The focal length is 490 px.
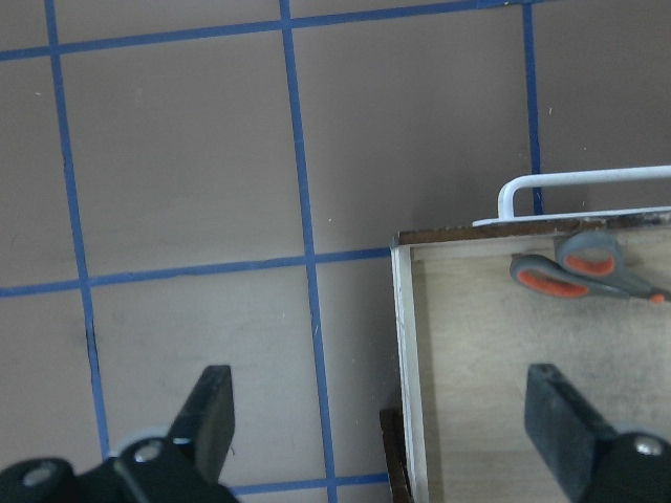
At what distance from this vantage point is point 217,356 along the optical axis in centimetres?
51.6

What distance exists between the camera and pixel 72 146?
0.503m

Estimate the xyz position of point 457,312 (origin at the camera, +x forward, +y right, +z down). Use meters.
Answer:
(0.392, 0.091, 0.050)

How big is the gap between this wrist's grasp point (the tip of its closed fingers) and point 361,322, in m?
0.355

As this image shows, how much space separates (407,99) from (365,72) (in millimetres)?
50

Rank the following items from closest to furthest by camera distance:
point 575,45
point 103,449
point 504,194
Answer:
1. point 504,194
2. point 575,45
3. point 103,449

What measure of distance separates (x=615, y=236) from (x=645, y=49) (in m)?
0.254

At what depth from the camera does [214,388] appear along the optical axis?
0.128 meters

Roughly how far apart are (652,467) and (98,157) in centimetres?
53.5

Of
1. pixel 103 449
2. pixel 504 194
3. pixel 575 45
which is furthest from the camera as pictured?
pixel 103 449

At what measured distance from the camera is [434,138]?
499 millimetres

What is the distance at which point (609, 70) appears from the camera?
49.2 centimetres

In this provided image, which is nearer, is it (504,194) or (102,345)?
(504,194)

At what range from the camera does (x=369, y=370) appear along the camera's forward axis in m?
0.515

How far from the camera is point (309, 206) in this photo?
1.656ft

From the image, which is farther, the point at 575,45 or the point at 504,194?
the point at 575,45

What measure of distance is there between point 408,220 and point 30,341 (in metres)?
0.418

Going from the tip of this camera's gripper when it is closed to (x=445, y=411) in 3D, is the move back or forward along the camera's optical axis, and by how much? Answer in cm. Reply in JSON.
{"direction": "forward", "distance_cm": 22.9}

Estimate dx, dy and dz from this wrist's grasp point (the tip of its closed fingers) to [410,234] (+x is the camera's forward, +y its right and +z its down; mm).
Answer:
(170, 33, -50)

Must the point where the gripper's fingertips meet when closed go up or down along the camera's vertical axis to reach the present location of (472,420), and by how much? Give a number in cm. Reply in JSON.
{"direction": "down", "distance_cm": 9.6}

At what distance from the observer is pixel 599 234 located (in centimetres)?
32.5

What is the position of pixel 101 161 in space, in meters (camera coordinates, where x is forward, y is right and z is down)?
(0.504, -0.250, -0.091)

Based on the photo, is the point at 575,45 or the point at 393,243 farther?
the point at 575,45

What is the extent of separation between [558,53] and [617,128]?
9.6 centimetres

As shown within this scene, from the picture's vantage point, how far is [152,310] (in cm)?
51.4

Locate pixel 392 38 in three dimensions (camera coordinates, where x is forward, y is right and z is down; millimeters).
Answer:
(493, 49, -214)

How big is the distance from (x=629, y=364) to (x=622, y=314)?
0.129 feet
